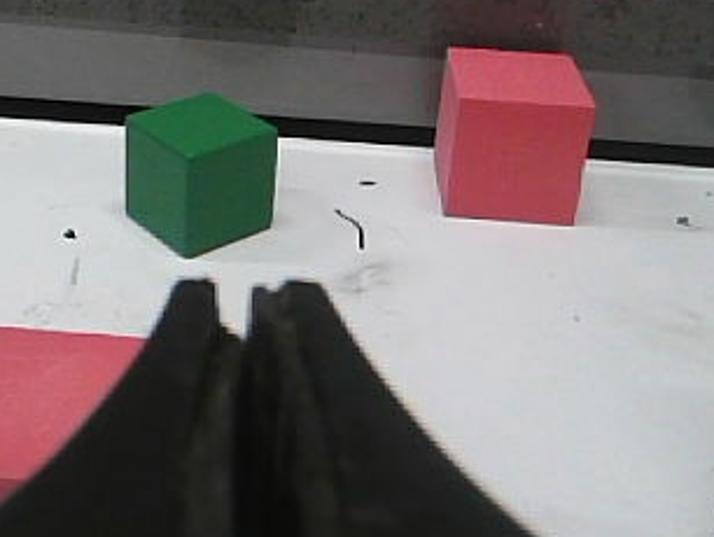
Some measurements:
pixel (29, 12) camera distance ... 54.8 cm
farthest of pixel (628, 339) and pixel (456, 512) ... Pixel (628, 339)
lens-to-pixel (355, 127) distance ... 58.7 cm
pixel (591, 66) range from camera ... 56.7 cm
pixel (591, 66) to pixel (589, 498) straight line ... 25.4 cm
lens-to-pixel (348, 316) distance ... 45.4 cm
